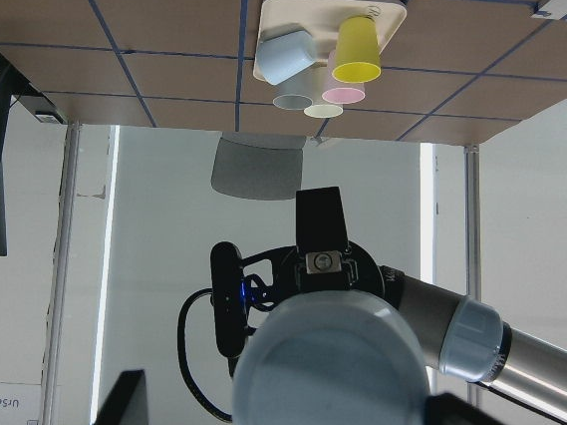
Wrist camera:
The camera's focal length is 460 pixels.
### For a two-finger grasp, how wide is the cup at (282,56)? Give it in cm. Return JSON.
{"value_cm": 6.6}

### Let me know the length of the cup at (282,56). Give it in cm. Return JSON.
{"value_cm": 10.1}

